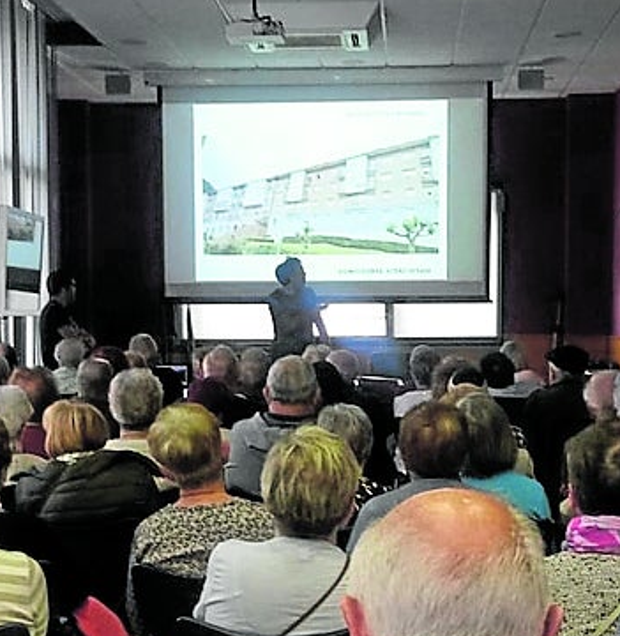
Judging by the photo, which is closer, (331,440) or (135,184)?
(331,440)

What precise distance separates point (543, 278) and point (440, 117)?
152 inches

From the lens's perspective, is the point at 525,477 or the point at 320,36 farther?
the point at 320,36

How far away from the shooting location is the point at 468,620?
4.93 ft

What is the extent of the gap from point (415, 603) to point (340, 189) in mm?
11665

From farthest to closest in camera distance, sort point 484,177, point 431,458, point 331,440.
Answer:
1. point 484,177
2. point 431,458
3. point 331,440

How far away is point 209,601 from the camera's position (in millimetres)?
3234

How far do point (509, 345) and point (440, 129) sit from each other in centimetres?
349

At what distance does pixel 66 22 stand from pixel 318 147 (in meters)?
2.33

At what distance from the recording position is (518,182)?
16.5 m

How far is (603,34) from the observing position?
12.8 meters

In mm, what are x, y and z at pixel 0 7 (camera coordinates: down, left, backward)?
(-2176, 2184, -10847)

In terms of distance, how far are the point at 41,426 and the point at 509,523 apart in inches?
203

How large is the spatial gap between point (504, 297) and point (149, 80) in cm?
455

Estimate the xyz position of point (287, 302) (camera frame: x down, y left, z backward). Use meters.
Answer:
(-0.12, 0.19, -12.44)

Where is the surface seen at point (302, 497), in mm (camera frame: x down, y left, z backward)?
(381, 15, -3201)

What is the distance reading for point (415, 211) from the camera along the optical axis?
13109 mm

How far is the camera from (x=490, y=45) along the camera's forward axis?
13.2m

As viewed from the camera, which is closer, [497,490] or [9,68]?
[497,490]

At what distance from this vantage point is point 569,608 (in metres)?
3.07

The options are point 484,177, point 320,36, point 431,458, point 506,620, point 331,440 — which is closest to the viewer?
point 506,620

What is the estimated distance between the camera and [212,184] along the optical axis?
13.2 metres

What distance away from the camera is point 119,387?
5576 millimetres
